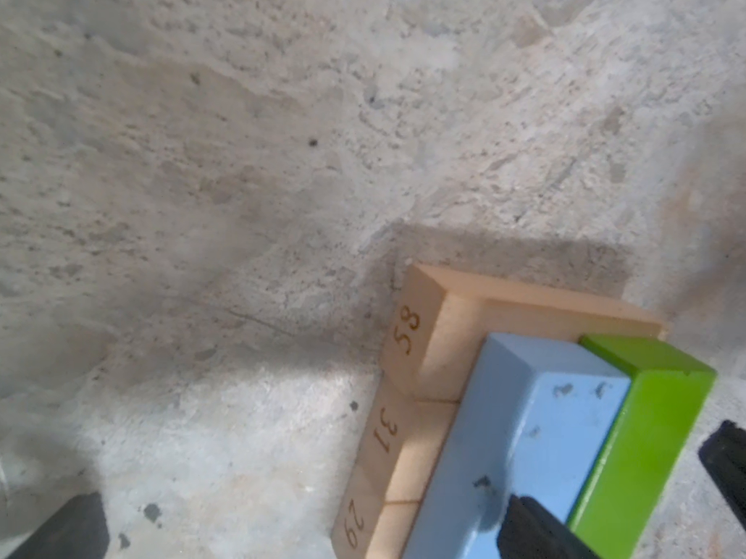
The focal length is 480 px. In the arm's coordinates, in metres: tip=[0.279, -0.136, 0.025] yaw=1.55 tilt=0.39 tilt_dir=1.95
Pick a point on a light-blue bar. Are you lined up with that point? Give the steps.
Light-blue bar: at (515, 470)
Where the gripper would land: (268, 450)
Error right in the picture ≈ 0.042 m
Error up in the picture ≈ 0.008 m (measured in the arm's xy plane; from this camera angle, the point appears below the landing spot)
Picture right, in the arm's axes = (cos(yaw), sin(yaw)) = (cos(1.55), sin(1.55)) = (0.021, 1.000)
Picture up, in the arm's axes = (-sin(yaw), cos(yaw)) = (-1.000, 0.021)
Move = error right * picture right + error up * picture up = 0.042 * (0.021, 1.000) + 0.008 * (-1.000, 0.021) = (-0.007, 0.042) m
Target = tip + move = (0.279, -0.136) + (-0.007, 0.042) = (0.272, -0.094) m
Distance to move = sqrt((-0.007)^2 + 0.042^2) = 0.043 m
Lined up (within 0.02 m)? 0.043 >= 0.02, so no
